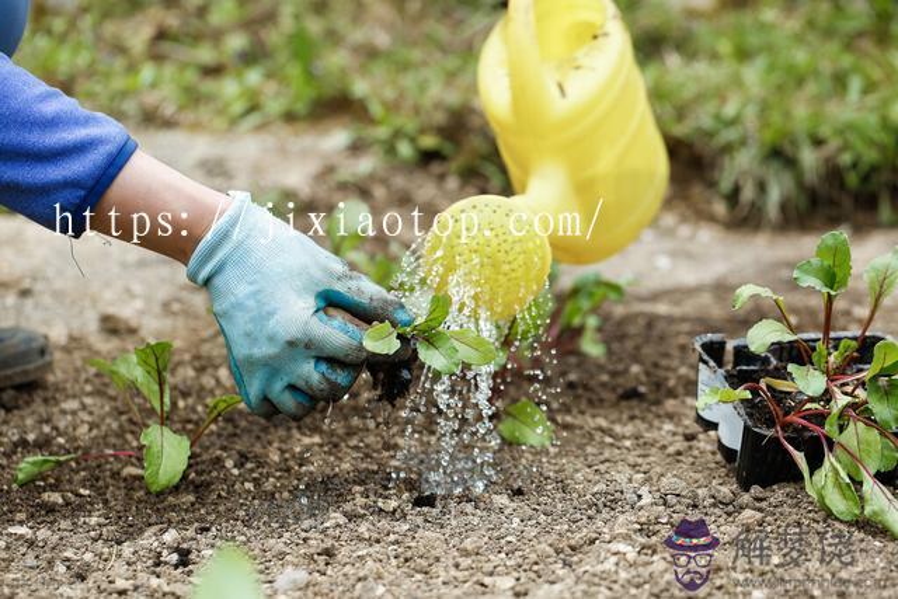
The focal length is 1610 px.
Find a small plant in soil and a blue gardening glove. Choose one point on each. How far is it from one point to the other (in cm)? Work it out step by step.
Small plant in soil: at (152, 431), depth ~ 119.9 cm
Blue gardening glove: at (285, 310), depth ~ 113.7 cm
Offset in the image plane ~ 13.9 cm
Depth offset = 119.9 - 113.7 = 6.2 cm
Straight-line distance = sqrt(offset in the image plane**2 + depth offset**2) = sqrt(13.9**2 + 6.2**2) = 15.2 cm
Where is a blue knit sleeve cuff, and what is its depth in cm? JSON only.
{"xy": [101, 185], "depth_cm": 111.5}
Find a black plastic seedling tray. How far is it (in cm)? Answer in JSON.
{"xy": [737, 420], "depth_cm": 118.8}
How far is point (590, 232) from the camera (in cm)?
134.4
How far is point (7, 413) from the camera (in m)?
1.357
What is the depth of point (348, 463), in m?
1.268
